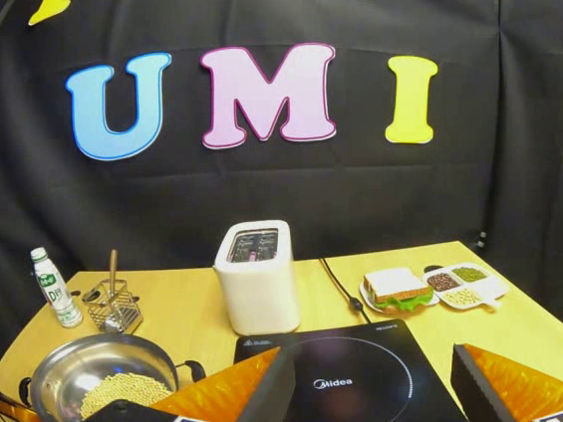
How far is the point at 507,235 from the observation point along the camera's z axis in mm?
877

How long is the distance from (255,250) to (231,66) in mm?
569

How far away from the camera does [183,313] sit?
62.6 cm

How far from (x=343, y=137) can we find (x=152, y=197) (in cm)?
57.2

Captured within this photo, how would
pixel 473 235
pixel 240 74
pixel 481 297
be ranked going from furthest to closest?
pixel 473 235 > pixel 240 74 > pixel 481 297

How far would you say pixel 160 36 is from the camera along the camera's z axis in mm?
730

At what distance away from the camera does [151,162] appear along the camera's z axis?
33.00 inches

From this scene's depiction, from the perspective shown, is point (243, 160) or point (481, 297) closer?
point (481, 297)

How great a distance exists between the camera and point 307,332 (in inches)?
17.95

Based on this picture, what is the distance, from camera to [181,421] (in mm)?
76

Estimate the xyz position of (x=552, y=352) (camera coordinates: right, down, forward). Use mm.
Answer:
(401, 264, 315)

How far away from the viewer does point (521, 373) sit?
0.08 metres

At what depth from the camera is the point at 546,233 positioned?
73.8 cm

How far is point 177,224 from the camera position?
893mm

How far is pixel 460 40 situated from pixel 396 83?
315 mm

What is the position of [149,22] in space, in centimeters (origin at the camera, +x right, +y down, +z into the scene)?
(-43.2, -59.4, 71.1)

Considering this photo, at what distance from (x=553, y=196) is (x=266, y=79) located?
3.078 ft

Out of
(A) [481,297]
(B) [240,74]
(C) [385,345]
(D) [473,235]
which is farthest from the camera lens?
(D) [473,235]

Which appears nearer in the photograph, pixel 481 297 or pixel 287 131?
pixel 481 297

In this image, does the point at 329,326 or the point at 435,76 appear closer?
the point at 329,326

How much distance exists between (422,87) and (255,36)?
0.52 m

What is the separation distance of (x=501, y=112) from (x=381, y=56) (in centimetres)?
47.9

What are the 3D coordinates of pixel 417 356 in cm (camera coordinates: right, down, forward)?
(16.9, 22.7, 36.0)
